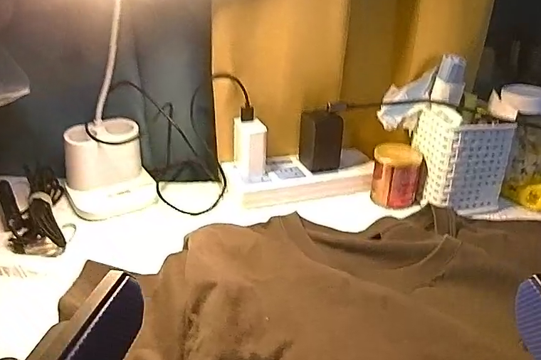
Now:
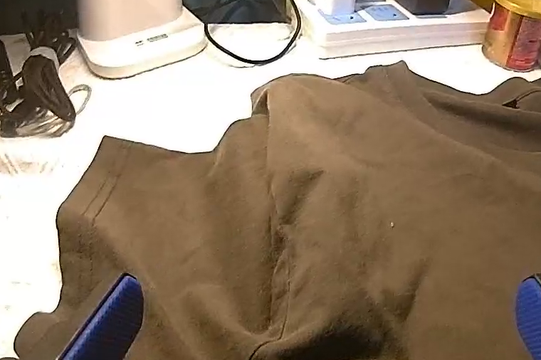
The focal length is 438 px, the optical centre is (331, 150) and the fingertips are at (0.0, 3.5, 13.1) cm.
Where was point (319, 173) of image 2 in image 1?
[215, 284]
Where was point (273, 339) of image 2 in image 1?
out of view
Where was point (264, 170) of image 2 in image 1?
[183, 281]
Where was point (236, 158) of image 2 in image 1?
[169, 275]
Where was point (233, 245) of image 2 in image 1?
[164, 326]
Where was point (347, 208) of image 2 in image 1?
[232, 305]
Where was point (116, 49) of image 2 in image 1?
[93, 198]
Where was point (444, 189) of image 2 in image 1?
[308, 295]
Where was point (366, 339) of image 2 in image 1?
out of view
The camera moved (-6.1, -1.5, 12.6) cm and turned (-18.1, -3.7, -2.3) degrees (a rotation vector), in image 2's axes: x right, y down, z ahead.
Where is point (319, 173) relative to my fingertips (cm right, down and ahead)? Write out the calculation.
Match in image 1: (215, 284)
Lens distortion: too large to triangulate
Depth ≈ 19.4 cm
Right of the camera = (x - centre x) * depth / focal length = (319 - 331) * 19.4 / 438 = -0.5 cm
Down from the camera = (y - centre y) * depth / focal length = (173 - 150) * 19.4 / 438 = 1.0 cm
Offset = (right, down, depth) - fingertips = (-0.5, 1.0, 19.4) - (0.0, 3.5, 13.1) = (-0.5, -2.5, 6.3) cm
Between the fingers? no
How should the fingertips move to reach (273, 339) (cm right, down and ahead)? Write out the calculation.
Match in image 1: out of view, so can't triangulate
Depth ≈ 15.0 cm
Right of the camera ≈ -2.1 cm
Down from the camera ≈ 7.0 cm
Offset = (right, down, depth) - fingertips = (-2.1, 7.0, 15.0) - (0.0, 3.5, 13.1) = (-2.1, 3.5, 1.9) cm
Between the fingers? no
